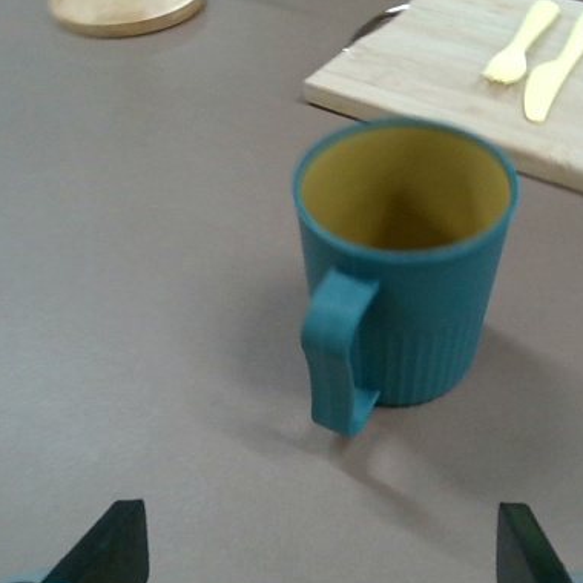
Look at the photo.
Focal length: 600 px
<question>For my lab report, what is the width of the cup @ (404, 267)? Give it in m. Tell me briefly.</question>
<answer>The width across the cup @ (404, 267) works out to 0.071 m.</answer>
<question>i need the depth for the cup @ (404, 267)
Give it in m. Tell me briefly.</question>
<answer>Relative to the camera, the cup @ (404, 267) sits at a depth of 0.198 m.</answer>
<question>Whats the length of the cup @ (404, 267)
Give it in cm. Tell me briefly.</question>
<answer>The overall length of the cup @ (404, 267) works out to 12.2 cm.</answer>
